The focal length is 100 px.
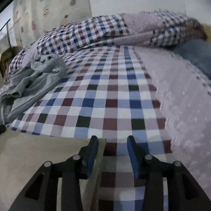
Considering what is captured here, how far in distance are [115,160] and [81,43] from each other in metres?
0.632

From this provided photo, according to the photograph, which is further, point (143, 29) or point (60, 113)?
point (143, 29)

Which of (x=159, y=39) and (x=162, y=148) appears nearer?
(x=162, y=148)

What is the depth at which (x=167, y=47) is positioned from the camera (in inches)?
20.99

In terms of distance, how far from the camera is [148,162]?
0.215 feet

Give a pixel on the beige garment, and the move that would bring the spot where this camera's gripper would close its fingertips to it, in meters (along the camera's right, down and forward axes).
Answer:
(33, 155), offset (-0.132, 0.034, -0.007)

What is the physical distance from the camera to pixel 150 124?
0.163 m

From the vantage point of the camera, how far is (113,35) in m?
0.472

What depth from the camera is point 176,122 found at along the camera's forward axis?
0.507 feet

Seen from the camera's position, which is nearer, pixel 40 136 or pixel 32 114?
pixel 40 136

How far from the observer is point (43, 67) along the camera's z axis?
0.910 ft

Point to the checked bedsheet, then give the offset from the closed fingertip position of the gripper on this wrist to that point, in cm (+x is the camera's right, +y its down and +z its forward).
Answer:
[114, 97], offset (0.9, -6.3, 8.9)

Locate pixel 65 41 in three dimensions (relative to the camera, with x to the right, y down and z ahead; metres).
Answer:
(-0.265, -0.418, 0.515)

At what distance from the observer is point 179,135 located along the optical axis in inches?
5.29

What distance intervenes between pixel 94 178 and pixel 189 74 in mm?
450

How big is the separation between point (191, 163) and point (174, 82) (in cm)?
22.5

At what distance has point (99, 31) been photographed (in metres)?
0.465

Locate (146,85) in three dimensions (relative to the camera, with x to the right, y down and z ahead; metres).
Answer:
(0.099, -0.049, 0.229)

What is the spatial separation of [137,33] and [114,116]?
55.4 cm
